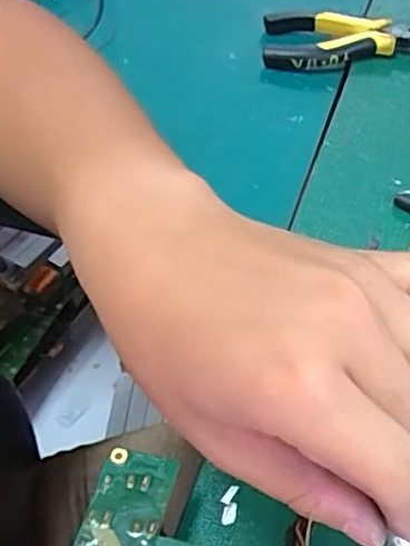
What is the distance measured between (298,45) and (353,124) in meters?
0.087

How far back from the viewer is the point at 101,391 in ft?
3.204

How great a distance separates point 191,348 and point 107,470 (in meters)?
0.114

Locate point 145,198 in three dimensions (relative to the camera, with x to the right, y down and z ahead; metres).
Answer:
(-0.019, -0.025, 0.226)

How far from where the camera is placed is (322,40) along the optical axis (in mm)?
497

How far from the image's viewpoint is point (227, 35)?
0.523m

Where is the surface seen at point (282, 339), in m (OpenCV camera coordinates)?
(0.021, 0.018, 0.171)

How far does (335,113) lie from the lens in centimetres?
45.9

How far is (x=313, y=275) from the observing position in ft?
0.597

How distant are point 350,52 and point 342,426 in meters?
0.391

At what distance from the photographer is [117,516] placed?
25.9 centimetres

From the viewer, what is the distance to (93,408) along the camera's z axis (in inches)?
37.81

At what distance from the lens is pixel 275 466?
0.199 m

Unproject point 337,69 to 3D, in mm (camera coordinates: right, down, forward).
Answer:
(101, -153, 490)

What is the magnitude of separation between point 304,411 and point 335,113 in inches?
13.30

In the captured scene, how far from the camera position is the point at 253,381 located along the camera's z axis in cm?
16.8
